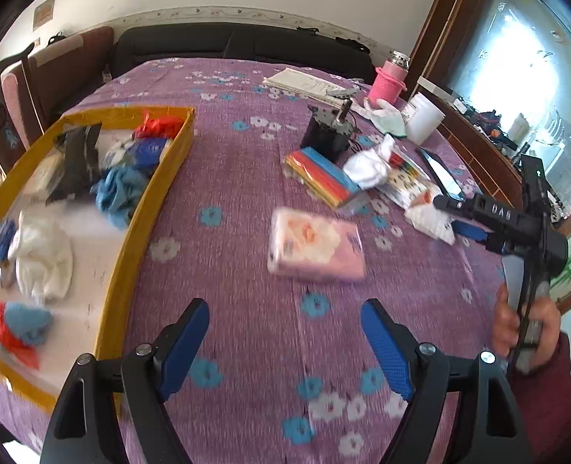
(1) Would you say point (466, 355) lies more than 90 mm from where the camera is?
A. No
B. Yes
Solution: B.
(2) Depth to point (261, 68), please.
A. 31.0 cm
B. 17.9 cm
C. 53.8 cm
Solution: C.
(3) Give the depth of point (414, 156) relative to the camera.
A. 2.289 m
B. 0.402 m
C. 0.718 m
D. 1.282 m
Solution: B.
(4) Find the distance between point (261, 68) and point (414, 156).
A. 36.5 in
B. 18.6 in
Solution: B.
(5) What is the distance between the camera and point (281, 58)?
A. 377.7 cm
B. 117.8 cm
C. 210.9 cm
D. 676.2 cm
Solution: B.
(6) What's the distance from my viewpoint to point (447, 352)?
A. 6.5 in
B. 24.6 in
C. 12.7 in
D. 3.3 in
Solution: A.
